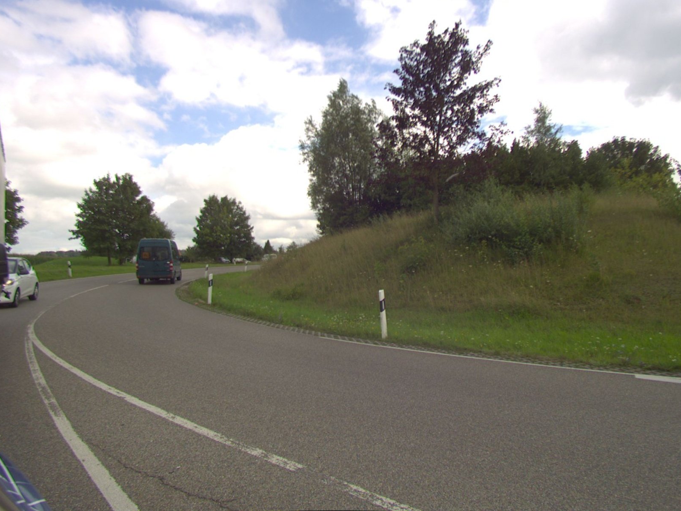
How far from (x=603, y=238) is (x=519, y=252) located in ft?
9.65

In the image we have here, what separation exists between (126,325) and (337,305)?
6.95 metres

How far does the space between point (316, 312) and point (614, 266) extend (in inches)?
358

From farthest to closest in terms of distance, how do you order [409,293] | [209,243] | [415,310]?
1. [209,243]
2. [409,293]
3. [415,310]

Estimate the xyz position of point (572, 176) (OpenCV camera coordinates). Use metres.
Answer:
(13.48, -4.48, 24.74)

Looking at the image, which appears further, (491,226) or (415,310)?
(491,226)

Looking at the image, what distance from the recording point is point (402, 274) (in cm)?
1503

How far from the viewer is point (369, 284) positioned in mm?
15381

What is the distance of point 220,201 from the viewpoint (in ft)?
226

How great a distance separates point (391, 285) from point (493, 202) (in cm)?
647

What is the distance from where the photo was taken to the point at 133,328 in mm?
9551

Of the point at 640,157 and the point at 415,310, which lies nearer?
the point at 415,310

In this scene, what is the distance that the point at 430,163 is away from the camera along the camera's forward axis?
54.2ft

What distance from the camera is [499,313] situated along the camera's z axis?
1141 cm

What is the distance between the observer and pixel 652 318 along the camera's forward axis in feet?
33.2

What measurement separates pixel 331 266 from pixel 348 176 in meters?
9.29

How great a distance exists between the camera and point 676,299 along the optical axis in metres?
10.8

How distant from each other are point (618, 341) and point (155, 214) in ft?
178

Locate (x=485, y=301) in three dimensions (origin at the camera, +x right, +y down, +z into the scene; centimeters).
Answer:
(406, 124, 1185)

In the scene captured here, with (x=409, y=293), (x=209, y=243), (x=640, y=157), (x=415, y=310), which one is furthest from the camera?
(x=209, y=243)

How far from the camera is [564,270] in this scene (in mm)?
12627

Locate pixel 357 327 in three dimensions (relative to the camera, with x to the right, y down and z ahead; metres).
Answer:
(0.46, 1.85, 11.34)

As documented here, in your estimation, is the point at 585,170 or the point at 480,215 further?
the point at 585,170
